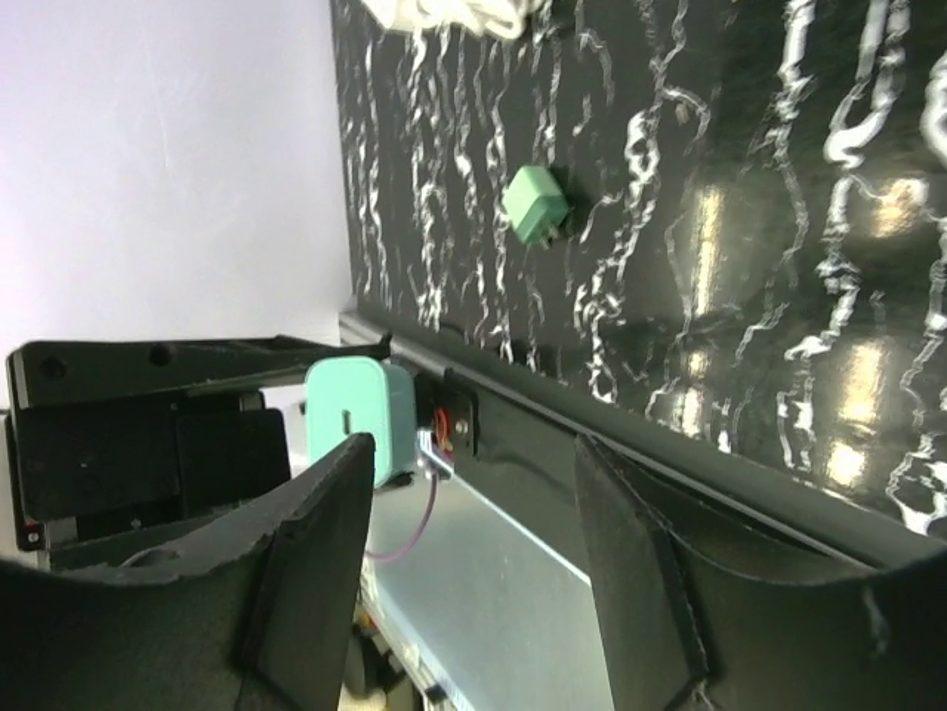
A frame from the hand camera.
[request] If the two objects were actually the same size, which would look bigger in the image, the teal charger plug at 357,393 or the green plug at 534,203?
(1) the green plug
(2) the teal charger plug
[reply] (2) the teal charger plug
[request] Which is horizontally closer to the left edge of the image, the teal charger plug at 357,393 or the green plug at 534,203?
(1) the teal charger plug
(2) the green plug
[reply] (1) the teal charger plug
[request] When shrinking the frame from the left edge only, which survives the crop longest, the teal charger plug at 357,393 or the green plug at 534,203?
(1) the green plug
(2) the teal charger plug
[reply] (1) the green plug
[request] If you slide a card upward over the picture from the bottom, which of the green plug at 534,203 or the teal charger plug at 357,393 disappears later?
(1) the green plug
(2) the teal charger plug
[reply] (1) the green plug
